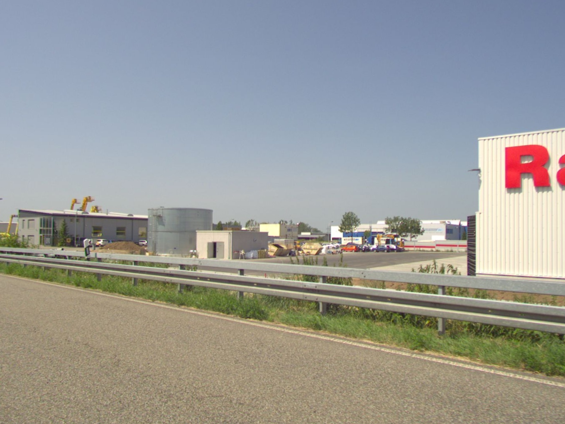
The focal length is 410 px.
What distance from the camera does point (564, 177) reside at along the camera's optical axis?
21.5m

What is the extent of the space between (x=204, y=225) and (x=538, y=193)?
50.9 meters

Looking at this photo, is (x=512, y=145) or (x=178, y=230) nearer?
(x=512, y=145)

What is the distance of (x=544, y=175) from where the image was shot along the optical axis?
72.2 ft

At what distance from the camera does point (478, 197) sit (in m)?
23.7

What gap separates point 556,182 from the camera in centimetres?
2182

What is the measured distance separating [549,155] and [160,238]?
175 feet

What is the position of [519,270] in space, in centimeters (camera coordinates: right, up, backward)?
(1245, -301, -2247)

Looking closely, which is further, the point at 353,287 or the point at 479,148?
the point at 479,148

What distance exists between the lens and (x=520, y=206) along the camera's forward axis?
22.7 metres

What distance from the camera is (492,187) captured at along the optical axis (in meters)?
23.4

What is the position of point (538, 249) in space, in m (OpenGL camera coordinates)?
(13.16, -1.91, -22.08)

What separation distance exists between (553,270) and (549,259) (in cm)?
57

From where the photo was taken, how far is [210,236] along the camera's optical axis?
59.8 meters

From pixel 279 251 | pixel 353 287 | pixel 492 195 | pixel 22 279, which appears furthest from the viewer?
pixel 279 251

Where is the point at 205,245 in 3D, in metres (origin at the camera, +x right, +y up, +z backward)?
(-11.43, -4.79, -60.27)

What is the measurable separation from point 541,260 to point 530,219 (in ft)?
6.90

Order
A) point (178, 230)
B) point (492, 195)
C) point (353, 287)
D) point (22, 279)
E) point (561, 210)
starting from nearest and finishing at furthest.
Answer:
point (353, 287) → point (22, 279) → point (561, 210) → point (492, 195) → point (178, 230)

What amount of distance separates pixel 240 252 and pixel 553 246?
139 ft

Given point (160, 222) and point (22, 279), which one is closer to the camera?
point (22, 279)

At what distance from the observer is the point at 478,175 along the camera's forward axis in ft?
78.1

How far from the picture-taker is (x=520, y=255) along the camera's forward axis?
2252 centimetres

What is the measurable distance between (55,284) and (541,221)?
22.5 m
